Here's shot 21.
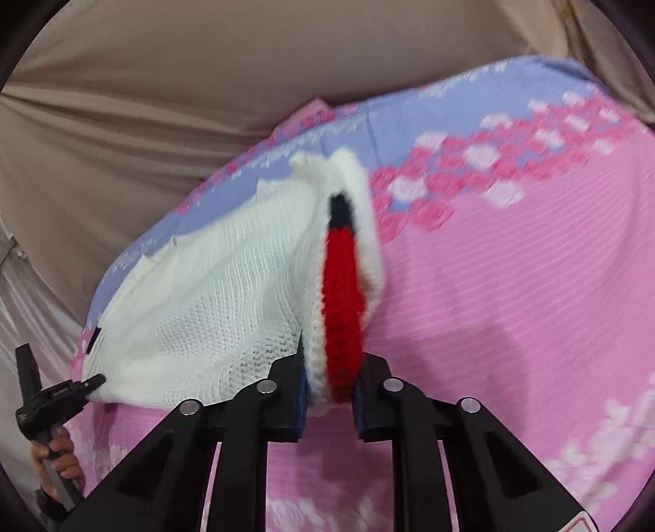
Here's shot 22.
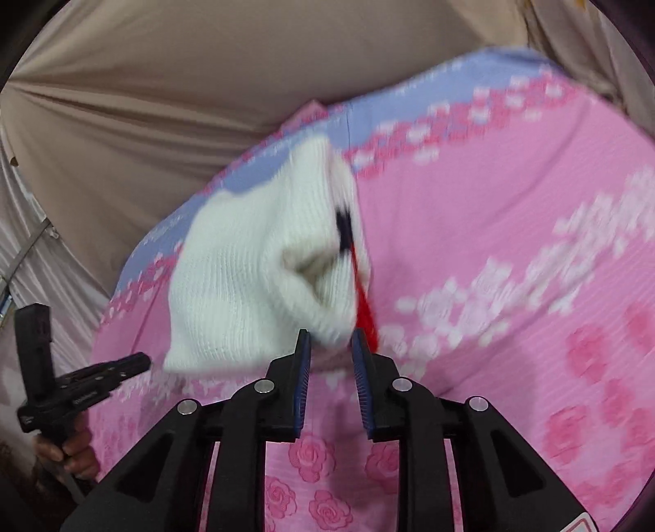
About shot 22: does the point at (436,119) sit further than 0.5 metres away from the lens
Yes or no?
no
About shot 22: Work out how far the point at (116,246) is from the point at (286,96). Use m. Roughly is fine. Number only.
0.79
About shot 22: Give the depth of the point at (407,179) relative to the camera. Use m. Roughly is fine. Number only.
0.26
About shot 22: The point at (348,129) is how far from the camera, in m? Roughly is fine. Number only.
0.39
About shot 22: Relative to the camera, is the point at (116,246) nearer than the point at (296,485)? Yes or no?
no
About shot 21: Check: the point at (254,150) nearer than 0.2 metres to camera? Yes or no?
no
